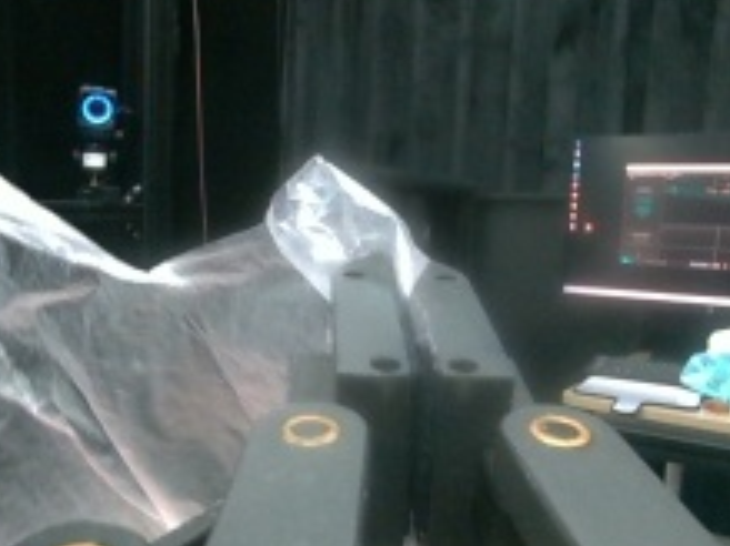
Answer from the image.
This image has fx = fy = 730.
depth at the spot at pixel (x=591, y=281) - 62.5 inches
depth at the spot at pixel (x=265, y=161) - 62.6 inches
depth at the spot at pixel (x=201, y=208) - 63.8 inches
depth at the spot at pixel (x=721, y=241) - 57.3 inches
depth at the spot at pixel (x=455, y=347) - 3.3 inches
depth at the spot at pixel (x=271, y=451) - 2.7 inches
